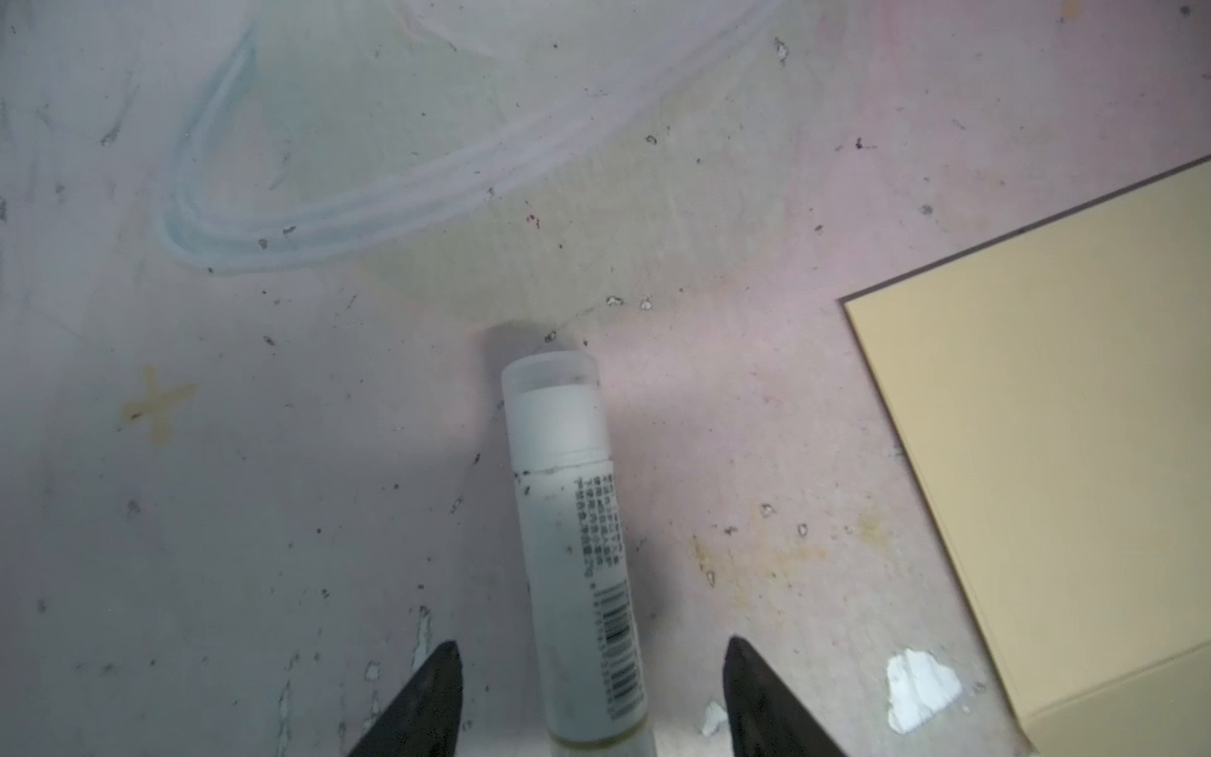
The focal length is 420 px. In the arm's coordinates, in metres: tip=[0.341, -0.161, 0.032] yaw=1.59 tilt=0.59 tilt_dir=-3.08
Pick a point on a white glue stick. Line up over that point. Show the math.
White glue stick: pixel (590, 668)
Where the gripper would land: (585, 660)
Offset right in the image ≈ 0.001 m
Offset up in the image ≈ -0.002 m
Image right, in the arm's axes = (cos(yaw), sin(yaw)) = (cos(1.59), sin(1.59)) = (-0.019, 1.000)
Image up, in the arm's axes = (-sin(yaw), cos(yaw)) = (-1.000, -0.019)
Move = offset right · image right + offset up · image up = 0.001 · (-0.019, 1.000) + (-0.002) · (-1.000, -0.019) = (0.002, 0.001) m
Target = tip + move = (0.341, -0.161) + (0.002, 0.001) = (0.343, -0.160) m
Distance to move = √(0.002² + 0.001²) = 0.002 m
Already lined up (within 0.02 m)? 0.002 < 0.02, so yes
